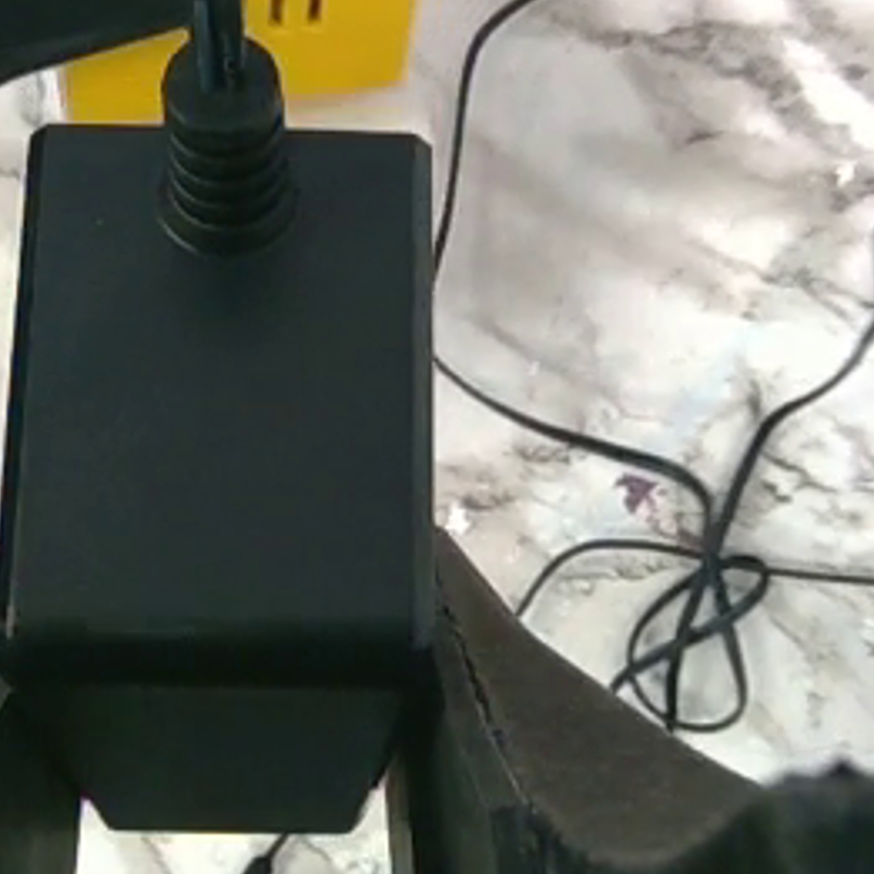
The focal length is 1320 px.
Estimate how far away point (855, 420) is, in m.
0.296
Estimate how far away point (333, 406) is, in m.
0.094
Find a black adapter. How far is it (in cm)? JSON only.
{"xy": [215, 540], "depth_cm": 9.0}
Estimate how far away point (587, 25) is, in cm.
32.1
